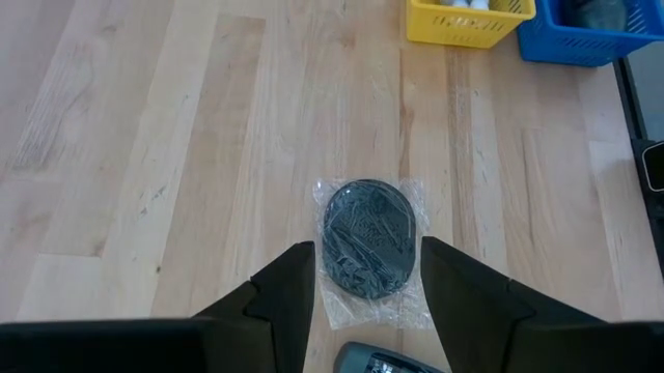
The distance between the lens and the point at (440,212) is 0.29 m.
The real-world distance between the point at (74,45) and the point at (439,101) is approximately 0.35 m.
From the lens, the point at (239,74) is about 0.32 m away.
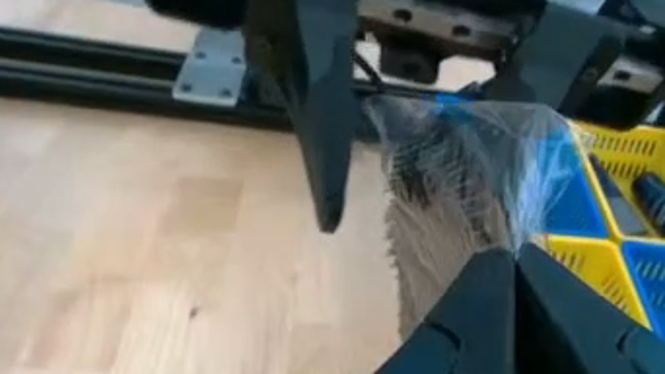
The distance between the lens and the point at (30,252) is 0.42 m.
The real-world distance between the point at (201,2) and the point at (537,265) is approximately 0.16 m.
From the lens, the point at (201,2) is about 0.22 m away.
